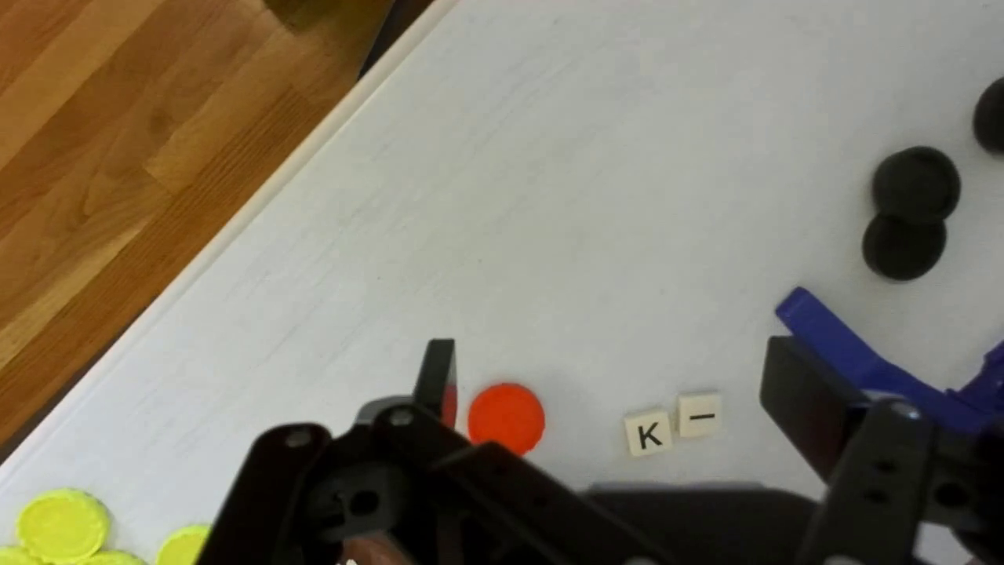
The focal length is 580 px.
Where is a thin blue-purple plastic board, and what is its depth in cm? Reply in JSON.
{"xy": [851, 351], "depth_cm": 22.7}
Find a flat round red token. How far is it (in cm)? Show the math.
Pixel: (507, 417)
Edge pixels: (469, 406), (545, 426)
Span in pixels = √((545 - 469)² + (426 - 406)²) = 79 px
Actual span ≈ 3.3 cm
Distance = focal length · actual span / span in pixels = 580 · 3.3 / 79 = 24.2 cm
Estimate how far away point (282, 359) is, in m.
0.225
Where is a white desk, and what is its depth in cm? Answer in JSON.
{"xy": [596, 197], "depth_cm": 22.0}
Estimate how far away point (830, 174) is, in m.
0.228
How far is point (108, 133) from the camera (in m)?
0.753
